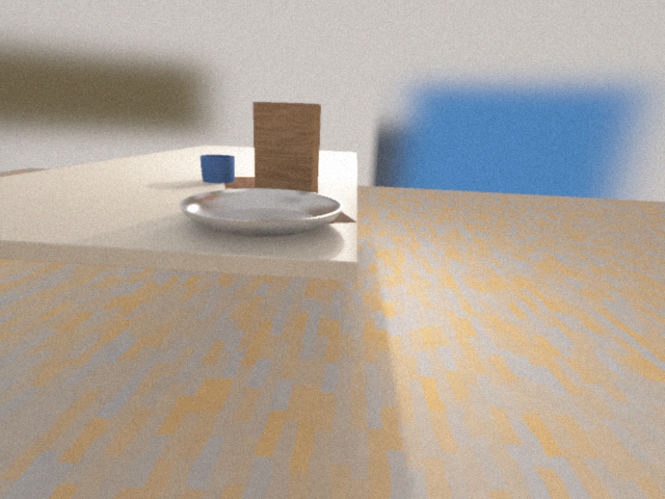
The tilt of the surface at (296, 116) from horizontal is 90 deg.
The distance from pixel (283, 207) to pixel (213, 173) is 36.4cm.
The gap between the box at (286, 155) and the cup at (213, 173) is 13.8cm.
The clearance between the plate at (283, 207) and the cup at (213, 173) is 29.2cm.
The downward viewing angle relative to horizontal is 18 deg.
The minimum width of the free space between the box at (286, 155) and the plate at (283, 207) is 9.9cm.
